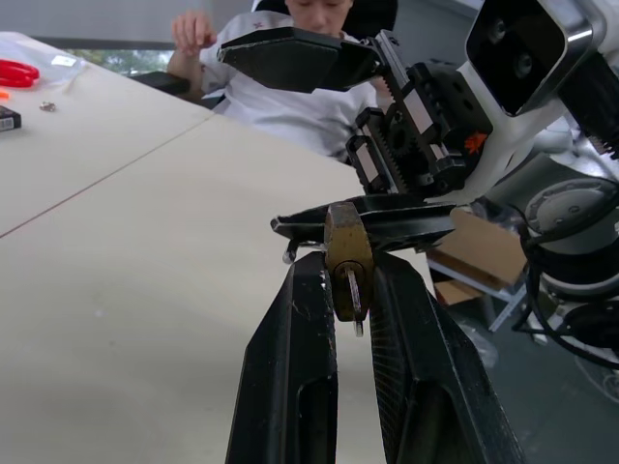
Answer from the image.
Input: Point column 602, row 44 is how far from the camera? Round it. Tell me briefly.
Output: Estimated at 12 cm.
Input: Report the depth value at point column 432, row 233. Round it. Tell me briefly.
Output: About 14 cm.
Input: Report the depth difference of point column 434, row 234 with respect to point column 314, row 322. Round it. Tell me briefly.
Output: Roughly 7 cm.
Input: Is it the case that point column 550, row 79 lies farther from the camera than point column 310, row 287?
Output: Yes
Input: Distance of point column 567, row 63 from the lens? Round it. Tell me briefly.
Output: About 11 cm.
